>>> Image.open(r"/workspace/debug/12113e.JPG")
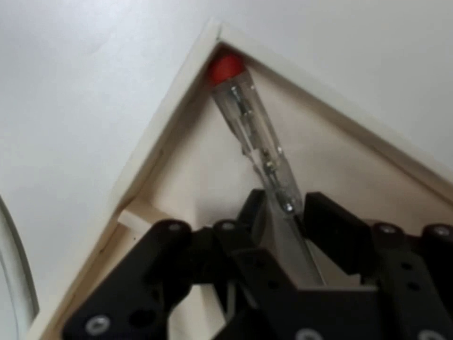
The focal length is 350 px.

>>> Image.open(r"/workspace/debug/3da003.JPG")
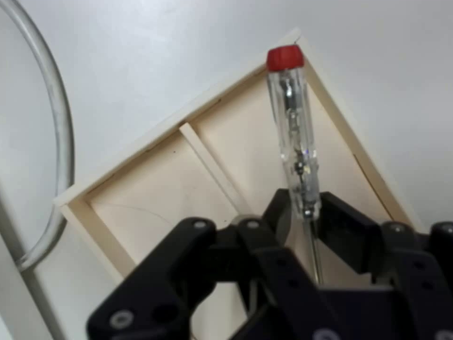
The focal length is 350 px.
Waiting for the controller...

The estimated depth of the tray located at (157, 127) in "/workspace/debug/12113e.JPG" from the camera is 15.9 centimetres.
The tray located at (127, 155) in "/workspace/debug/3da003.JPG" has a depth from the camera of 22.3 centimetres.
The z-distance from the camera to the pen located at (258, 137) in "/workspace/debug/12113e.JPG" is 15.8 centimetres.
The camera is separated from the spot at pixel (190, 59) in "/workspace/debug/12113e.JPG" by 15.5 centimetres.
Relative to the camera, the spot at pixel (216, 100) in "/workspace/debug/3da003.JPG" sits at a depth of 22.7 centimetres.
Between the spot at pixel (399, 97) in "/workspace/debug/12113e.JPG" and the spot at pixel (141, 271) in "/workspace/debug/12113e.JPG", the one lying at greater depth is the spot at pixel (399, 97) in "/workspace/debug/12113e.JPG".
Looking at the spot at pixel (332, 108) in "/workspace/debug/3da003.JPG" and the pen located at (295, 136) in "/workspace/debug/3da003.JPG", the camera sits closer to the pen located at (295, 136) in "/workspace/debug/3da003.JPG".
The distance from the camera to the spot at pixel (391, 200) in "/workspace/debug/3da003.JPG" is 24.0 centimetres.
